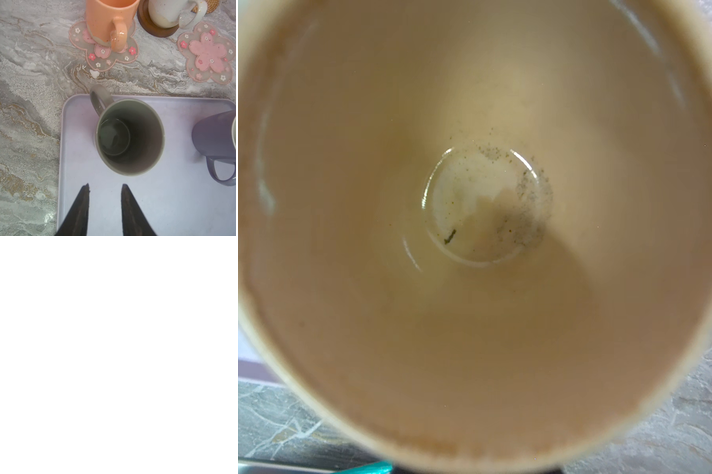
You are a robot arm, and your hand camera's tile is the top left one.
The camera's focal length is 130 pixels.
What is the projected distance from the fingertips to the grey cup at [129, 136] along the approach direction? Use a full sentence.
The forward offset of the grey cup at [129, 136] from the gripper's fingertips along the approach axis is 14.9 centimeters.

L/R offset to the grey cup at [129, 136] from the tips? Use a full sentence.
Measured sideways from the fingers, the position of the grey cup at [129, 136] is 4.9 centimeters to the right.

